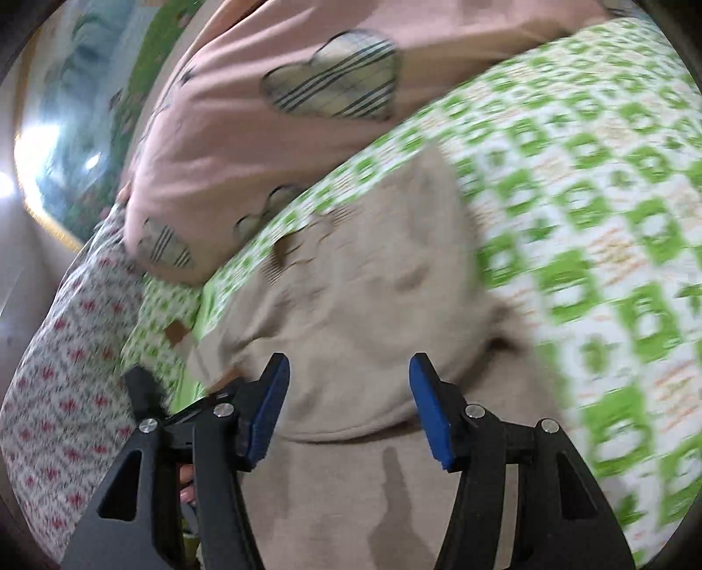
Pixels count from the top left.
(1) What's the z-distance of the point at (417, 78) from the camera? I need it in m.
Solution: 0.288 m
(2) What's the z-distance of the point at (455, 155) from the camera? I need it in m.
Solution: 0.240 m
(3) What's the z-distance of the point at (403, 297) from the camera? I need it in m.
Solution: 0.213 m
(4) What's the z-distance of the point at (277, 384) from the camera? I need it in m.
Solution: 0.097 m
(5) What's the z-distance of the point at (252, 304) from the camera? I need it in m.
Solution: 0.352 m
